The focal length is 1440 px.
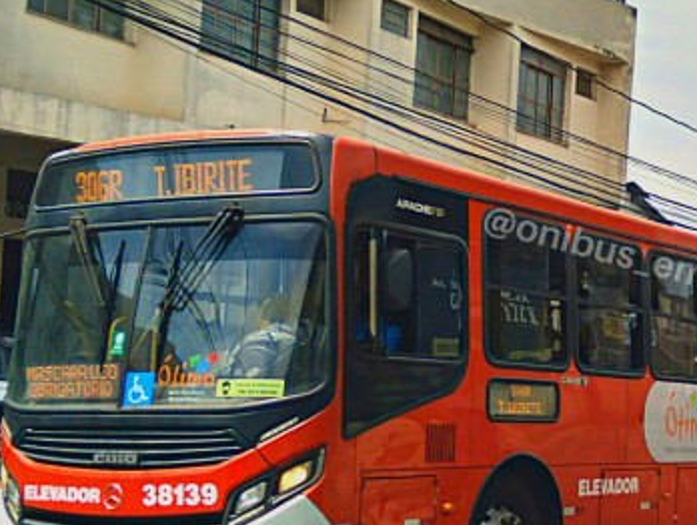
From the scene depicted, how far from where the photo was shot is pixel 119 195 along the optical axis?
32.7 feet

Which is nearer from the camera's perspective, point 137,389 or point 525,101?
point 137,389

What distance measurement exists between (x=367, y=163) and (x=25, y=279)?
2596 millimetres

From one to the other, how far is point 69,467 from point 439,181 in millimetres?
3226

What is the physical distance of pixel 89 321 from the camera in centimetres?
967

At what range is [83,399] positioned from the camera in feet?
31.1

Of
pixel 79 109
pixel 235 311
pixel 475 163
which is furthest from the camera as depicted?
pixel 475 163

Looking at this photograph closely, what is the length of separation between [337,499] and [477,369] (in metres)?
1.81

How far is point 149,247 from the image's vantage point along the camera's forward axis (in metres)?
9.61

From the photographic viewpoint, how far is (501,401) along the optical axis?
10609 millimetres

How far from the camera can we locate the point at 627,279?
40.4 ft

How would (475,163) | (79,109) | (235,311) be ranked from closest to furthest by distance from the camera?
(235,311) < (79,109) < (475,163)

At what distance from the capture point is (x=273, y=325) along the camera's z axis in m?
9.10

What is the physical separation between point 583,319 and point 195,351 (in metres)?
3.79

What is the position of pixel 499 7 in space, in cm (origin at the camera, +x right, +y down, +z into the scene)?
(312, -526, 2976)

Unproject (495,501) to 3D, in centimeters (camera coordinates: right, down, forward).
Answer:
(109, 177, 1058)

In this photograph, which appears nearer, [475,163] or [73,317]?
[73,317]

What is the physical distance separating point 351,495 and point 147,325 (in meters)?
1.71

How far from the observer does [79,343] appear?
968cm

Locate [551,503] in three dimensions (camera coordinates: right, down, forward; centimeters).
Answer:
(160, 190, 1120)

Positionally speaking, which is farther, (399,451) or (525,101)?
(525,101)

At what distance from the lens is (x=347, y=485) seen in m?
9.16

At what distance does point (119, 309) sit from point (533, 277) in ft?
11.0
